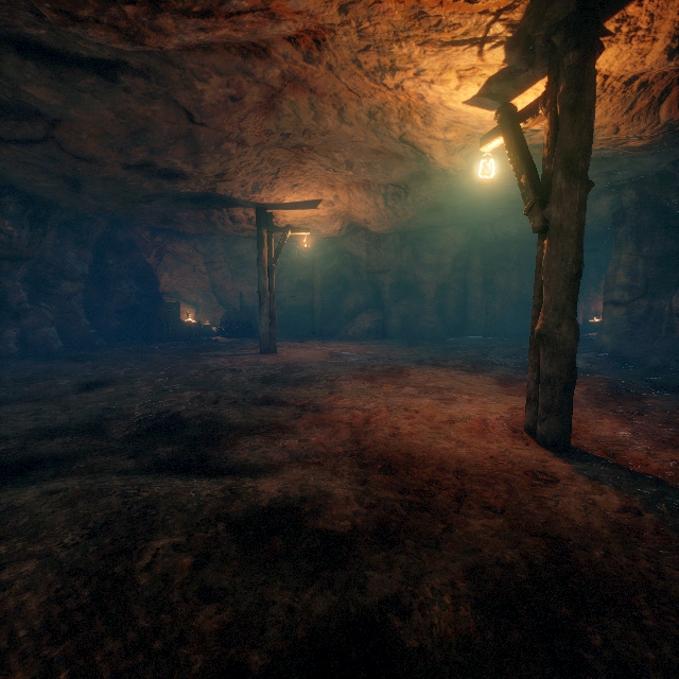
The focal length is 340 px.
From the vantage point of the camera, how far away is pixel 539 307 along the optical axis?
4.20 m

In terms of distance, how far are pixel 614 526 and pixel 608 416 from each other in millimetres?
3145

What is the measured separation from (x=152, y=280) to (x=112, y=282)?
2.35 metres

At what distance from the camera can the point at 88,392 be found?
21.7 feet

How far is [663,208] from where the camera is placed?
954 centimetres

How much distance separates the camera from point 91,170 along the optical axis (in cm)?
731

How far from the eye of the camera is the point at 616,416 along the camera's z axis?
5086mm

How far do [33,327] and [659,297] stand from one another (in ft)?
64.8

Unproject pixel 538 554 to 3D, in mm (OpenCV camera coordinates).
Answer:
(1371, 1481, 2340)

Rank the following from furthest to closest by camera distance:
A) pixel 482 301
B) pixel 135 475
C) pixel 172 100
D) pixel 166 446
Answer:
pixel 482 301 → pixel 172 100 → pixel 166 446 → pixel 135 475

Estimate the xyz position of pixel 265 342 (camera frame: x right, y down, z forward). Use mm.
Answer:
(-2459, 88, 11320)

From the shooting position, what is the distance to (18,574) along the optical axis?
6.85ft

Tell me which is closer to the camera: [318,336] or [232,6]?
[232,6]

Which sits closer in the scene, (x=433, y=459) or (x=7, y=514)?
(x=7, y=514)

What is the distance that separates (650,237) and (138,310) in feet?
66.0

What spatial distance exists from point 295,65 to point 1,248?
10.8 m

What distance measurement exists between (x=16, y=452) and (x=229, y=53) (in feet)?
19.9

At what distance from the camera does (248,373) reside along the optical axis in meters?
8.02

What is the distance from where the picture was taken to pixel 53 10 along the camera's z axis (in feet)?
10.3

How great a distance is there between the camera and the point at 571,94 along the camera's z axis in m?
3.64

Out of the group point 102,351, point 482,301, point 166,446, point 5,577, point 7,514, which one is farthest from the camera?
point 482,301

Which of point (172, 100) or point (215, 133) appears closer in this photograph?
point (172, 100)

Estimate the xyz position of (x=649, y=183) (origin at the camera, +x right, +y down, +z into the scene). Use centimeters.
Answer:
(864, -436, 945)
